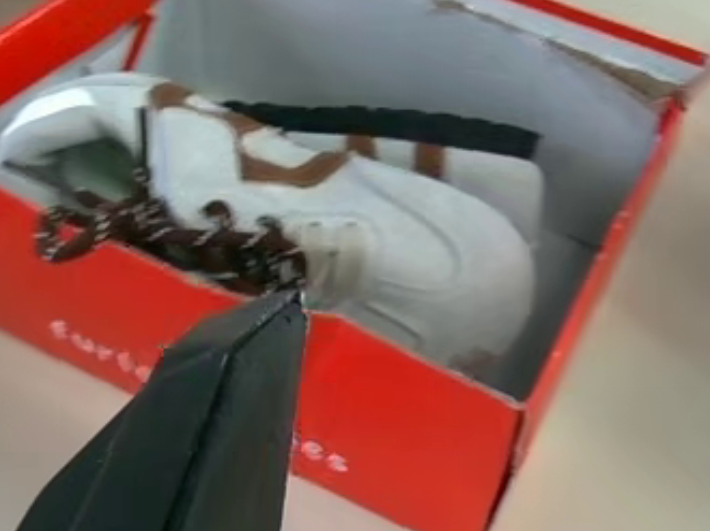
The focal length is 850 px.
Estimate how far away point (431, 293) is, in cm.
22.3
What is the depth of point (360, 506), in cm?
23.9
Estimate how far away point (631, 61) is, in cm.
26.6
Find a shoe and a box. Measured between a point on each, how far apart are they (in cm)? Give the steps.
Shoe: pixel (409, 256), depth ≈ 22.3 cm
Box: pixel (274, 5), depth ≈ 30.1 cm
Difference in the image plane ≈ 10.7 cm
Depth difference = 30.1 − 22.3 = 7.8 cm
Distance = √(difference in the image plane² + depth difference²) = √(10.7² + 7.8²) = 13.2 cm
